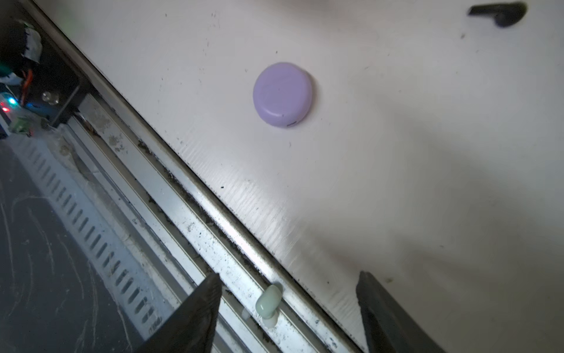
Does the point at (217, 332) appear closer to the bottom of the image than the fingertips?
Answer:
yes
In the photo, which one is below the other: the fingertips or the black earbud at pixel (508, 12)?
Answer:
the fingertips
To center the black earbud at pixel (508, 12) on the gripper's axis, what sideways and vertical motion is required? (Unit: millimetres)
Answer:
right 158 millimetres / up 119 millimetres
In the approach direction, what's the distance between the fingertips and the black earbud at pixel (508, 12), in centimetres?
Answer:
11.0 centimetres
